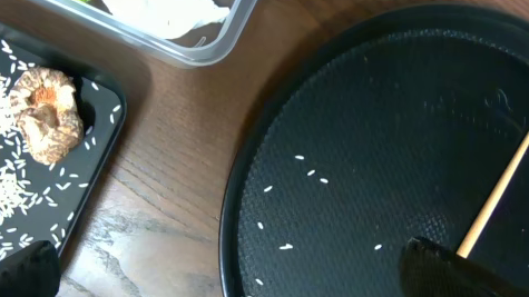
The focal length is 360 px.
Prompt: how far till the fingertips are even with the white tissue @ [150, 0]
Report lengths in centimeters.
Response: around 18.7 cm

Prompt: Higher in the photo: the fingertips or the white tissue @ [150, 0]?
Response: the white tissue @ [150, 0]

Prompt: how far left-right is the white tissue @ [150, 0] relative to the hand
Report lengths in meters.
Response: left 0.054 m

